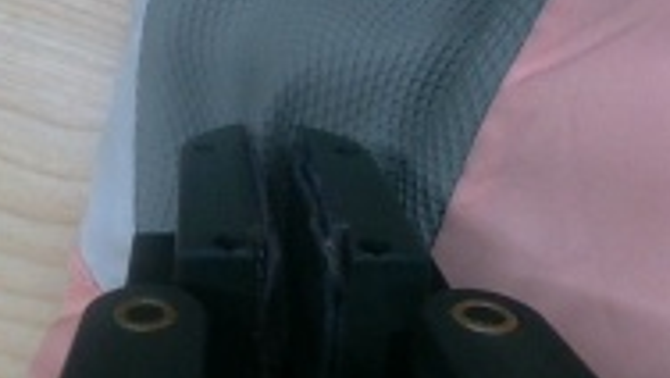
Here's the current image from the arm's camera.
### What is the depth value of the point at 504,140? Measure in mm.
103 mm.

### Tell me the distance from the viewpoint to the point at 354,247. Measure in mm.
76 mm.

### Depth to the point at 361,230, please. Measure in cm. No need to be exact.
8 cm.

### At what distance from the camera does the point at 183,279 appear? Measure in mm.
73 mm.

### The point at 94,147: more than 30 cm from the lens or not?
No.

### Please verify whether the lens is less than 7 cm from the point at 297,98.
No.

